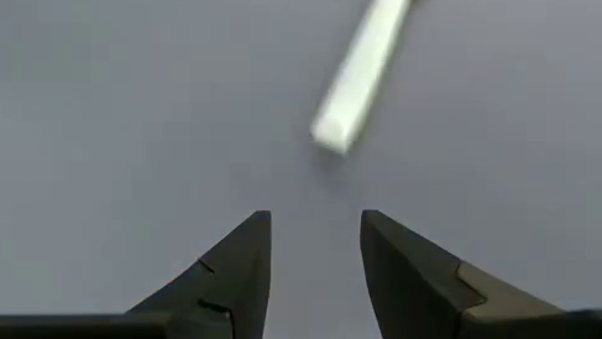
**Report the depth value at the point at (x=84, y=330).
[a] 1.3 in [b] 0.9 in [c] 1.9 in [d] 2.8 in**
[a]

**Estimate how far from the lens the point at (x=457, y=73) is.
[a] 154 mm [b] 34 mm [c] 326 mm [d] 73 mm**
[a]

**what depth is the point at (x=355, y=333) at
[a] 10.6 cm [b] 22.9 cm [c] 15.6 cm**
[c]

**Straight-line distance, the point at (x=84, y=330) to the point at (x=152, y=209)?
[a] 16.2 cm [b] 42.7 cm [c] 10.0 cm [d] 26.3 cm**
[a]

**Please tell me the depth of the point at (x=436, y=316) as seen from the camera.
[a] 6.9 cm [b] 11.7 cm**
[a]

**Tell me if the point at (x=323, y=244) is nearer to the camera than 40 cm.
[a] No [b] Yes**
[b]

